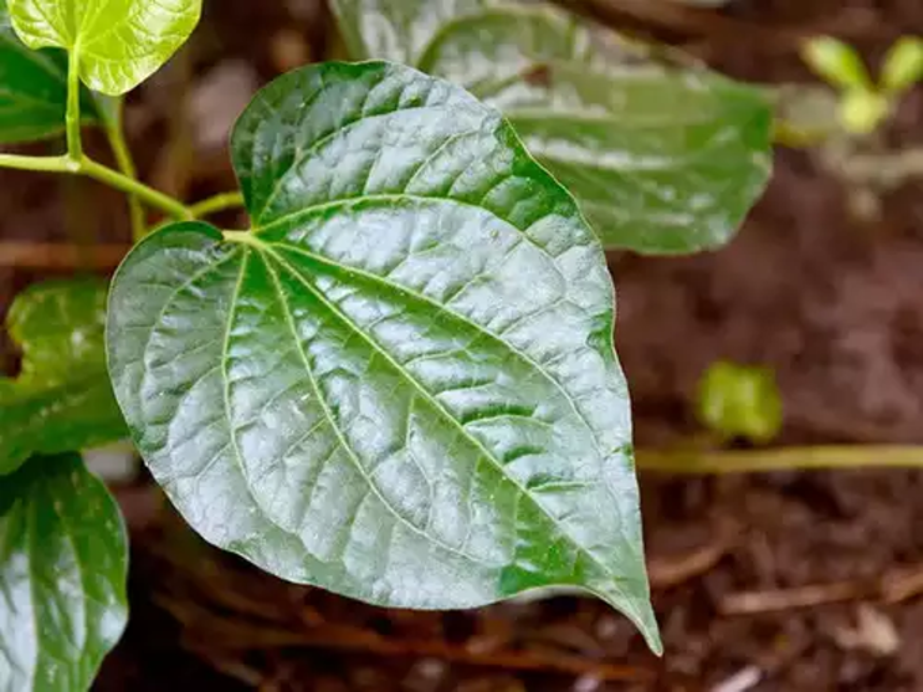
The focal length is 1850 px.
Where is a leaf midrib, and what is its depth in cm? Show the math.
Position in the image: (448, 418)
Opposite edges: (266, 244), (627, 600)
Size in the image = sqrt((627 - 266)^2 + (600 - 244)^2) = 507 px
Real size: about 8.2 cm
Depth = focal length * real size / size in the image = 1850 * 8.2 / 507 = 29.9 cm
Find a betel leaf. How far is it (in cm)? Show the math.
Position in the image: (388, 356)
Opposite edges: (234, 132), (657, 649)
Size in the image = sqrt((657 - 234)^2 + (649 - 132)^2) = 668 px
Real size: about 11.0 cm
Depth = focal length * real size / size in the image = 1850 * 11.0 / 668 = 30.5 cm
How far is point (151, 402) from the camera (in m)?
0.303
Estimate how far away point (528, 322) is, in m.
0.303
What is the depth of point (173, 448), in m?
0.301
